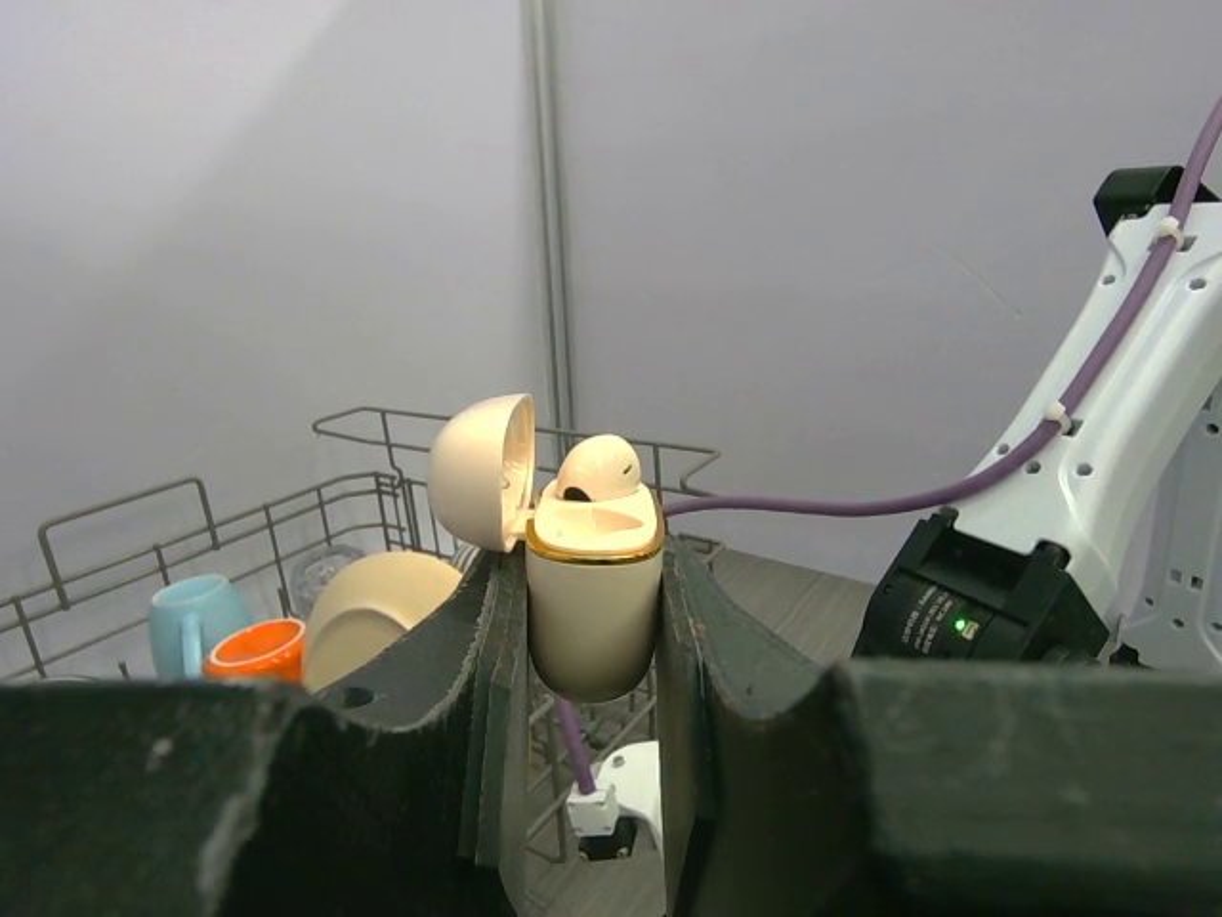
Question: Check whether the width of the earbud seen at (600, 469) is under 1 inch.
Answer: Yes

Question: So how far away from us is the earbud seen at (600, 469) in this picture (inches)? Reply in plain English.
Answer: It's about 5.2 inches away.

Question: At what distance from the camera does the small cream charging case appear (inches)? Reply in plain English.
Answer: The camera is 4.4 inches from the small cream charging case.

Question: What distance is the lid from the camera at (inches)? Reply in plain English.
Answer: That's 4.6 inches.

